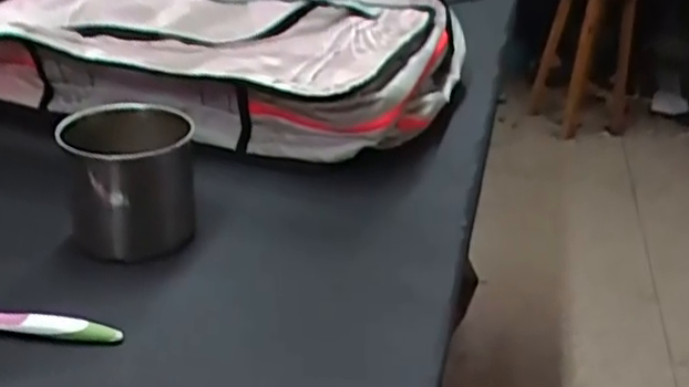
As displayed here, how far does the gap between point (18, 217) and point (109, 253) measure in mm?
100

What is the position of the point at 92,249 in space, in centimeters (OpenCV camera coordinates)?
(-19.8, 4.4, 55.5)

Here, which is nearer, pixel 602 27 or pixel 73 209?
pixel 73 209

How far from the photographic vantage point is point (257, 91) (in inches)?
26.62

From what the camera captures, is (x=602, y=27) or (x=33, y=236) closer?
(x=33, y=236)

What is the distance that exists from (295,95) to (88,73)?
0.250m

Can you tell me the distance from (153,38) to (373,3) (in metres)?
0.287

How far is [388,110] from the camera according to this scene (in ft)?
2.283

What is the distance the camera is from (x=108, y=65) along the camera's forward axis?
737 mm

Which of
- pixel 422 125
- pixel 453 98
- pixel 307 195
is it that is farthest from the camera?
pixel 453 98

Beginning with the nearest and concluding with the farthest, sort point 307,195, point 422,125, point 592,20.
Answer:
point 307,195
point 422,125
point 592,20

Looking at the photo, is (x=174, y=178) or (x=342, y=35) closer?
(x=174, y=178)

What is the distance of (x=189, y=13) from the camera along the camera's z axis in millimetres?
1033

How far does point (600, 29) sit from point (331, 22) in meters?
2.073

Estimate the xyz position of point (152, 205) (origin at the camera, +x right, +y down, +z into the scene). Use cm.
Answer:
(-14.8, 0.9, 54.4)

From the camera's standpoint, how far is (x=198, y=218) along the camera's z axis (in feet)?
1.973

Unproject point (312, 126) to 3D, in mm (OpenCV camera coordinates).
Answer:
(-31, -65, 684)

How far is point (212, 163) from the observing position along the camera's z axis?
701 millimetres

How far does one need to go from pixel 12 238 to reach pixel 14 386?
187 millimetres

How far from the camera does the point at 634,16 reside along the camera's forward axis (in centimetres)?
228.3

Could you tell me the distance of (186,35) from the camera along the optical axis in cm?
84.1

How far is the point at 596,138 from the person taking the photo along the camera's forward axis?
279.6cm

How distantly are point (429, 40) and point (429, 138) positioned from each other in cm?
13.0
